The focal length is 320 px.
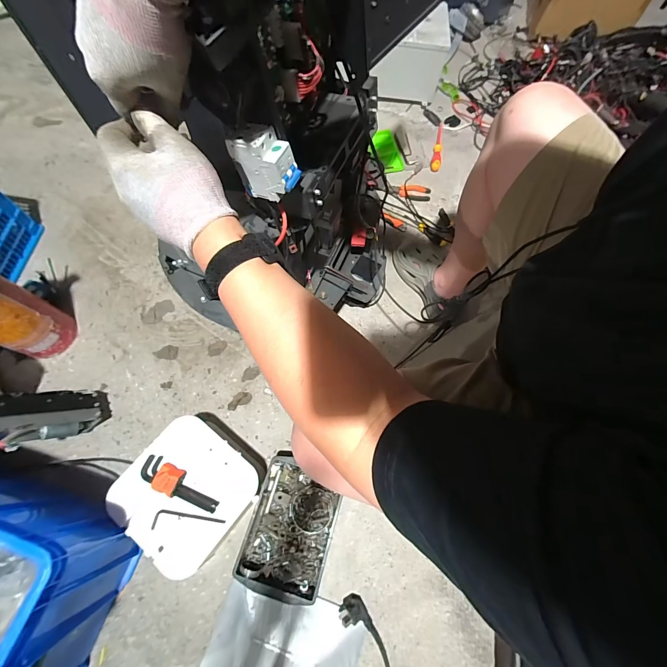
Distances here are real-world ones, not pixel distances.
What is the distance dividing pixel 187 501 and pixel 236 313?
553 mm

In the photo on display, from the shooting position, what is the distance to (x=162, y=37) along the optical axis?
237 mm

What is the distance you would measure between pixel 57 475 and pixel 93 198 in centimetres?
84.2

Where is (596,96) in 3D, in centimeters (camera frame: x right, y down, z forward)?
(91.6, -82.5, 112.1)

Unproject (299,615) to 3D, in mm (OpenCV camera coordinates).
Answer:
(-71, 589, 671)

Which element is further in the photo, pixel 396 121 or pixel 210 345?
pixel 396 121

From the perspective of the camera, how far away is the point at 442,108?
4.033ft

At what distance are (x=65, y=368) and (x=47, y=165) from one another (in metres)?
0.728

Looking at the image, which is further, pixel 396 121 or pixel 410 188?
pixel 396 121

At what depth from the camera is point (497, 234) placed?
0.587 m

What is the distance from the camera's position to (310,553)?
678 millimetres

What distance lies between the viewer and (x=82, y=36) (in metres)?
0.246

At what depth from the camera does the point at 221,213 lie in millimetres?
289

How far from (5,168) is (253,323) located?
4.460 feet

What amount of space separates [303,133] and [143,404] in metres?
0.733

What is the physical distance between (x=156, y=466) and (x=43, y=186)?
99.8 cm

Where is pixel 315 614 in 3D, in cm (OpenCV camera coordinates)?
(-3.9, 59.1, 67.6)

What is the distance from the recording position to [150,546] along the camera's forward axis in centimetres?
62.4

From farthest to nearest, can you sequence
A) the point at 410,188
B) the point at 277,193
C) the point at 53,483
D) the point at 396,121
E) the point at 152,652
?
the point at 396,121, the point at 410,188, the point at 53,483, the point at 152,652, the point at 277,193

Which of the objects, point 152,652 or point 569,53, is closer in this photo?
point 152,652

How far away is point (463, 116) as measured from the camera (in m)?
1.222

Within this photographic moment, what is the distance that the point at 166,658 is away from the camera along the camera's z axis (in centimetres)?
65.0

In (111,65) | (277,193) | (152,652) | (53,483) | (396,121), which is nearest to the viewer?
(111,65)
